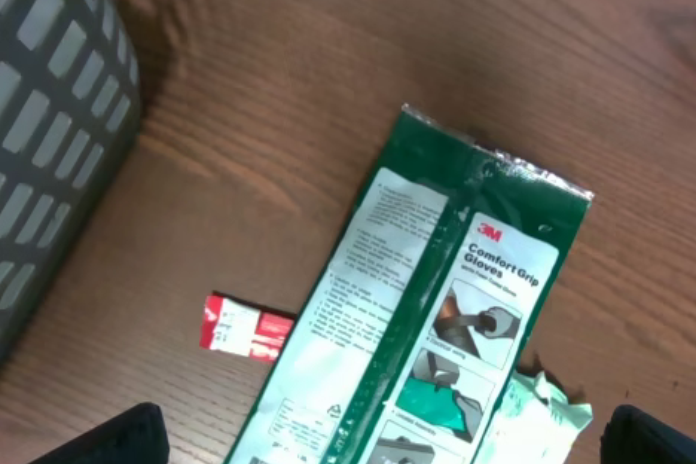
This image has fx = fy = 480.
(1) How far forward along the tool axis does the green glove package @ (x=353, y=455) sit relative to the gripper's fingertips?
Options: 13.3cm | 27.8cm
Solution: 13.3cm
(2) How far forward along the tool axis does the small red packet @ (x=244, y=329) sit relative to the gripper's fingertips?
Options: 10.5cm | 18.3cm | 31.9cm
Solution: 18.3cm
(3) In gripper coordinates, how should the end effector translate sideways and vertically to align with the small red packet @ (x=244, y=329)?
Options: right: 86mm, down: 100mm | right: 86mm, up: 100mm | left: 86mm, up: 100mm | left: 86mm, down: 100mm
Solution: left: 86mm, down: 100mm
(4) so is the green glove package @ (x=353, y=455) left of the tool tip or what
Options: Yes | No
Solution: Yes
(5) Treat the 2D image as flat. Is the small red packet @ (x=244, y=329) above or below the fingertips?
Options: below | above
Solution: above
